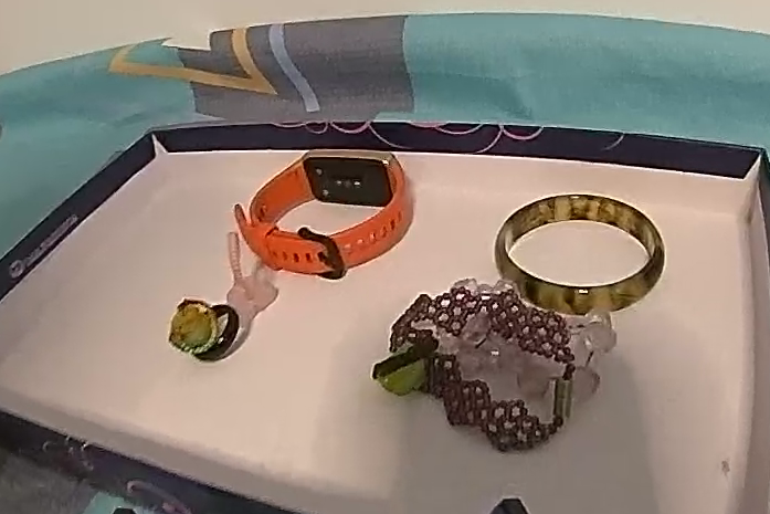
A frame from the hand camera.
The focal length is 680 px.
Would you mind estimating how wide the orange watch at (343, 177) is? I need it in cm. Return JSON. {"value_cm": 6.9}
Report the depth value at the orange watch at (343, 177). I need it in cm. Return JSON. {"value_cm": 28.4}
